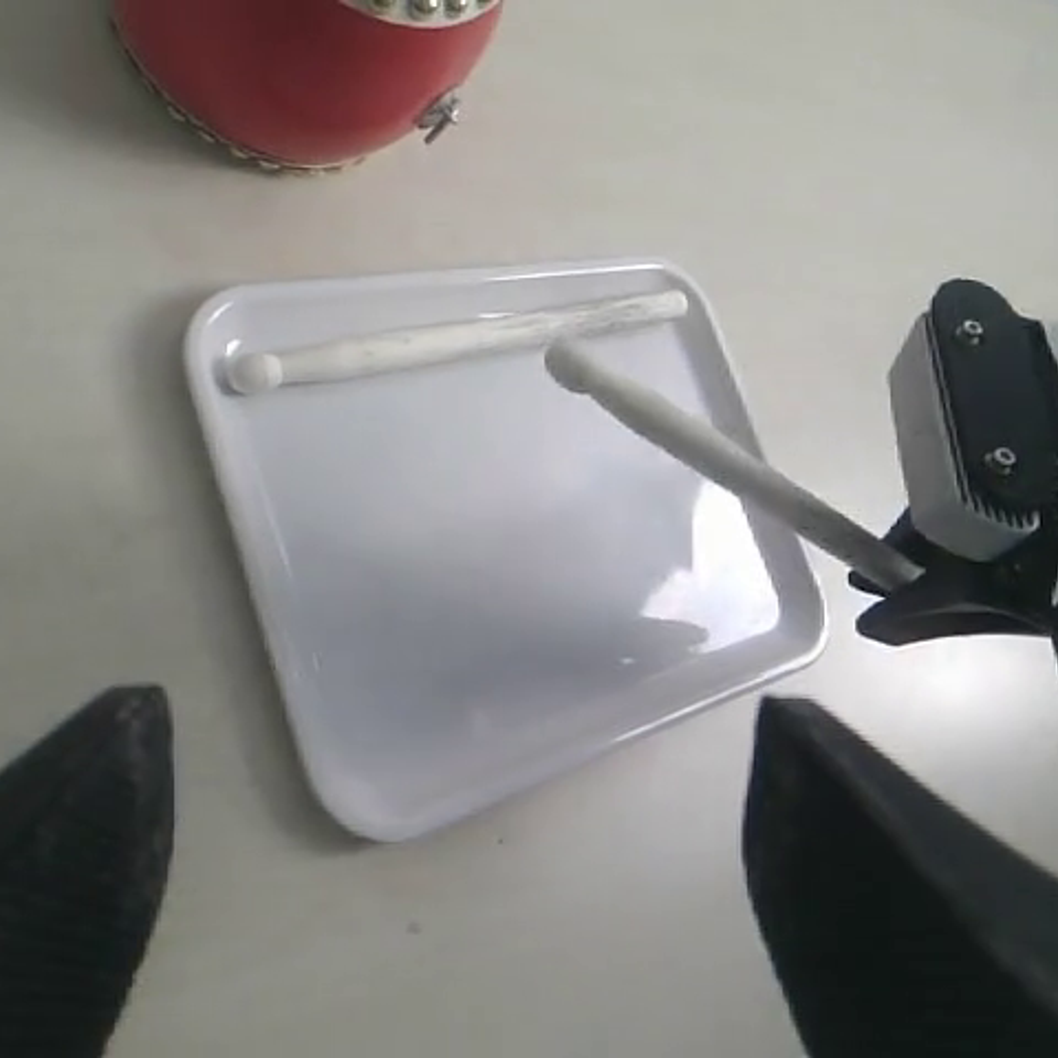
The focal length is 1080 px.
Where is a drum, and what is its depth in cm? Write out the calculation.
Location: (298, 82)
Opposite edges: (150, 84), (461, 84)
Span in the image = 461 − 150 = 311 px
Physical span ≈ 11.0 cm
Distance from the camera = focal length × physical span ÷ span in the image = 1080 × 11.0 ÷ 311 = 38.2 cm
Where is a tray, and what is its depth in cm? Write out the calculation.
Location: (499, 589)
Opposite edges: (404, 276), (592, 756)
Span in the image = √((592 − 404)² + (756 − 276)²) = 516 px
Physical span ≈ 19.7 cm
Distance from the camera = focal length × physical span ÷ span in the image = 1080 × 19.7 ÷ 516 = 41.2 cm
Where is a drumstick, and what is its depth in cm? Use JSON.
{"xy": [395, 351], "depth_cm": 40.9}
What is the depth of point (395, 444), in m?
0.403
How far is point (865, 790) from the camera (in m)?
0.095
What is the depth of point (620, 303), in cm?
48.3
